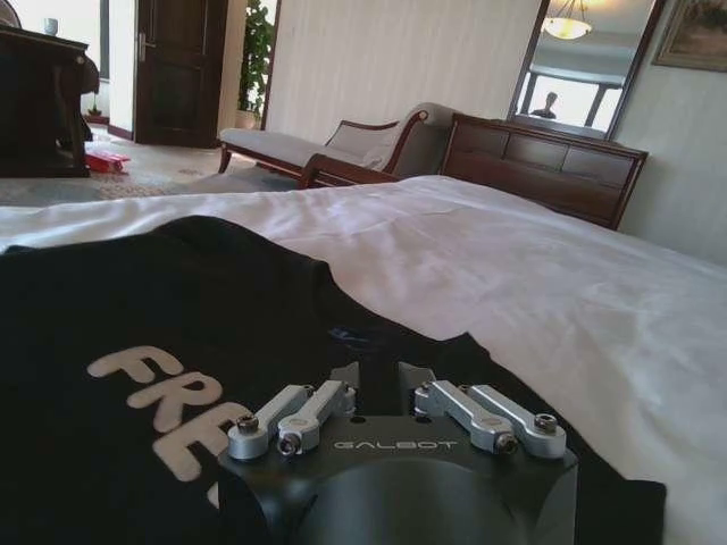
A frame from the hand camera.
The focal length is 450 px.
Given the spot at pixel (656, 186) and the black cloth at (136, 305), the farther one from the lens is the spot at pixel (656, 186).
The vector from the black cloth at (136, 305) to the spot at pixel (540, 237) has a length of 0.74 m.
The camera sees the spot at pixel (540, 237) at a depth of 0.85 m.
Looking through the camera, the spot at pixel (176, 77) is about 4.38 m away.
The camera sees the spot at pixel (517, 170) at a depth of 2.74 m.
